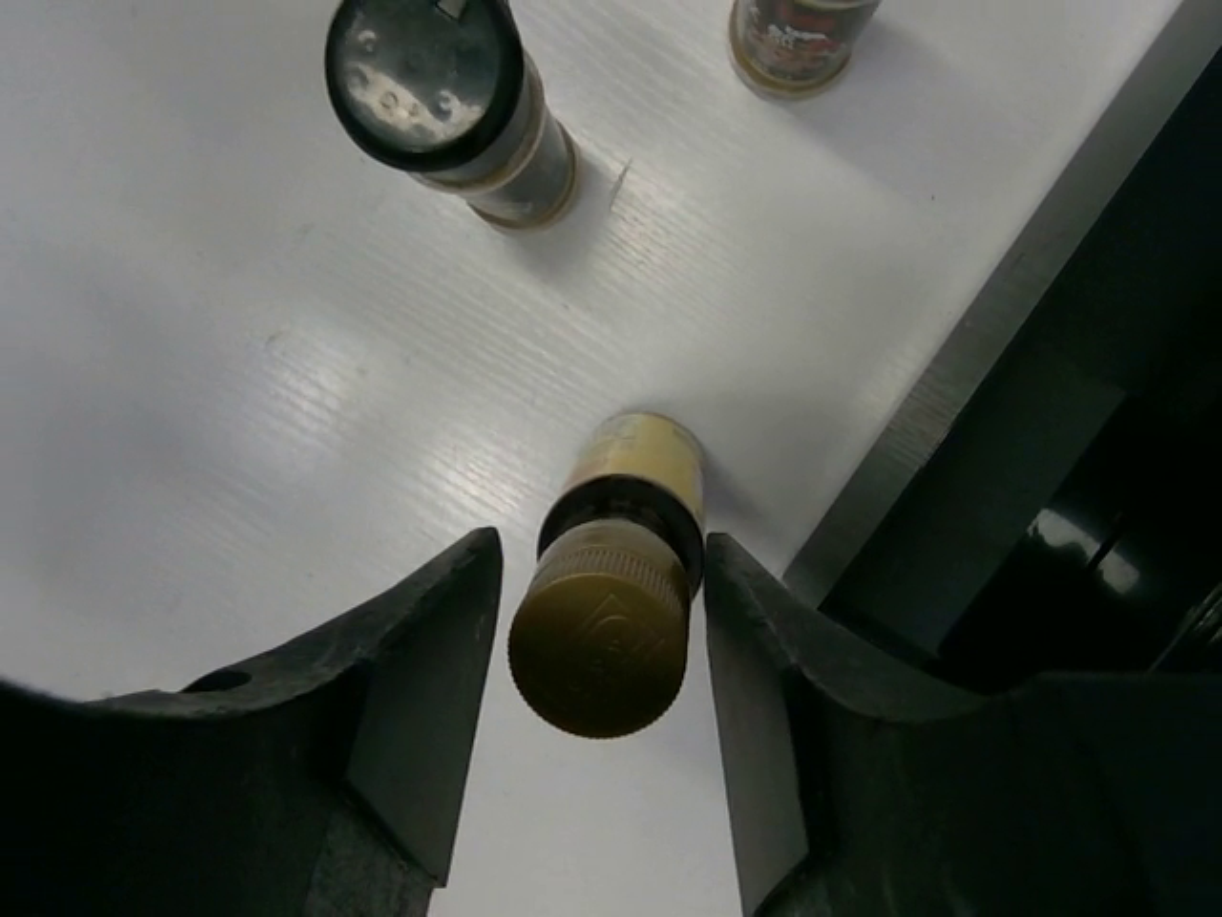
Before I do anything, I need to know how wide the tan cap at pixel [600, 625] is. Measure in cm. 3.0 cm
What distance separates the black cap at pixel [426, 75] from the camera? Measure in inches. 5.7 in
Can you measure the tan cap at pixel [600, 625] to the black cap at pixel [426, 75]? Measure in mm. 110 mm
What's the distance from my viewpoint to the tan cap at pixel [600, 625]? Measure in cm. 13.0 cm
